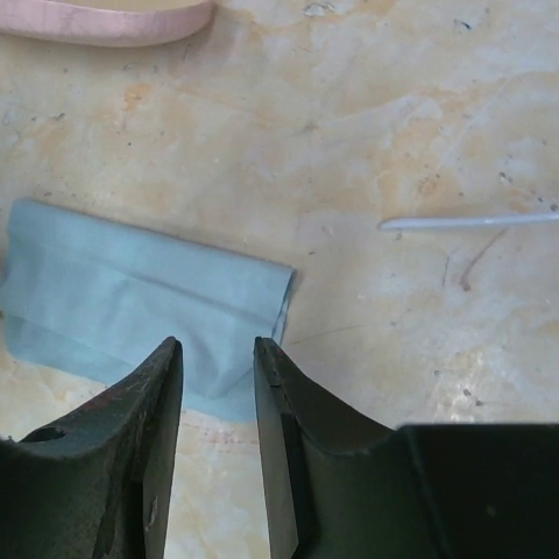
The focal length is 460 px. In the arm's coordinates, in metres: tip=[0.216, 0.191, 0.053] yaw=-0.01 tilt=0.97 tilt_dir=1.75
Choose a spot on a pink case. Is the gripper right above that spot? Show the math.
Pink case: pixel (64, 22)
Where the gripper would land: (250, 339)
Gap right in the picture ≈ -0.056 m
Gap up in the picture ≈ 0.114 m
Picture right, in the arm's axes = (cos(yaw), sin(yaw)) = (cos(-0.01), sin(-0.01)) = (1.000, -0.010)
Picture up, in the arm's axes = (-sin(yaw), cos(yaw)) = (0.010, 1.000)
Move = gap right × picture right + gap up × picture up = -0.056 × (1.000, -0.010) + 0.114 × (0.010, 1.000) = (-0.055, 0.115) m
Target = tip + move = (0.216, 0.191) + (-0.055, 0.115) = (0.161, 0.306) m
Length of the move = √((-0.055)² + 0.115²) = 0.127 m
Lined up (within 0.02 m)? 0.127 ≥ 0.02, so no
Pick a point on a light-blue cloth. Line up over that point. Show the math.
Light-blue cloth: pixel (96, 290)
Where the gripper would land: (250, 339)
Gap right in the picture ≈ -0.072 m
Gap up in the picture ≈ 0.021 m
Picture right, in the arm's axes = (cos(yaw), sin(yaw)) = (cos(-0.01), sin(-0.01)) = (1.000, -0.010)
Picture up, in the arm's axes = (-sin(yaw), cos(yaw)) = (0.010, 1.000)
Move = gap right × picture right + gap up × picture up = -0.072 × (1.000, -0.010) + 0.021 × (0.010, 1.000) = (-0.072, 0.022) m
Target = tip + move = (0.216, 0.191) + (-0.072, 0.022) = (0.144, 0.213) m
Length of the move = √((-0.072)² + 0.022²) = 0.075 m
Lined up before the move (within 0.02 m)? 0.075 ≥ 0.02, so no
